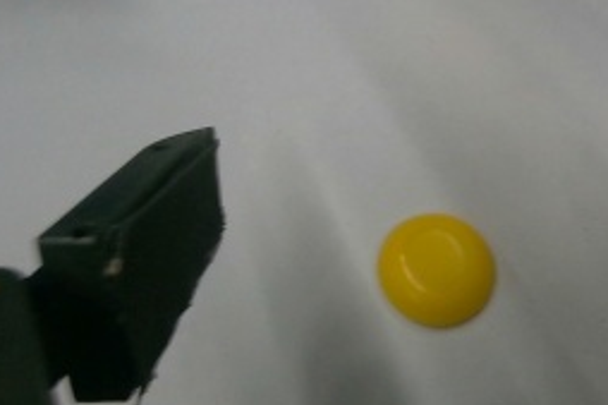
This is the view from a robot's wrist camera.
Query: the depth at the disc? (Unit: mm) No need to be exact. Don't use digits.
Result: One hundred twenty-six millimetres
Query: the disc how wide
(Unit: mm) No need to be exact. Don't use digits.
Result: Twenty-nine millimetres
